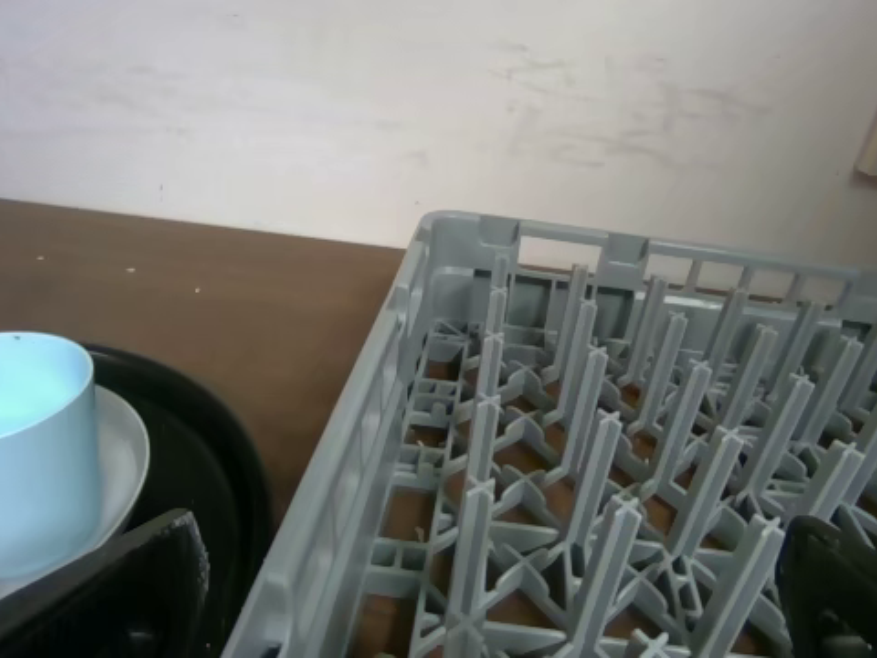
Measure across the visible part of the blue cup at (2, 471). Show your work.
Physical size: about 10.0 cm
Edge pixels: (2, 333), (2, 576)
Apparent size = 576 - 333 = 243 px
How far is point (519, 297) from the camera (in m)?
0.46
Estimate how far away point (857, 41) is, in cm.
50.9
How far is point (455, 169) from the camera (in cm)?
58.1
